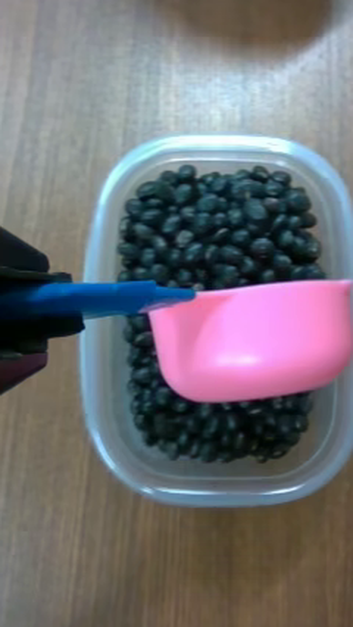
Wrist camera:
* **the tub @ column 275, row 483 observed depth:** 7.6 inches
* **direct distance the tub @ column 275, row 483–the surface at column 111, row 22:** 11.5 inches
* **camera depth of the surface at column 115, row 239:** 8.6 inches
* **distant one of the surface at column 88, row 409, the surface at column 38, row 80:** the surface at column 38, row 80
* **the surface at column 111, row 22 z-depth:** 12.1 inches
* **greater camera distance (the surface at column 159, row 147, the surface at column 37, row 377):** the surface at column 37, row 377
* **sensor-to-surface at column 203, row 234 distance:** 8.6 inches
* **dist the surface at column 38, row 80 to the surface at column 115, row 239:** 6.0 inches
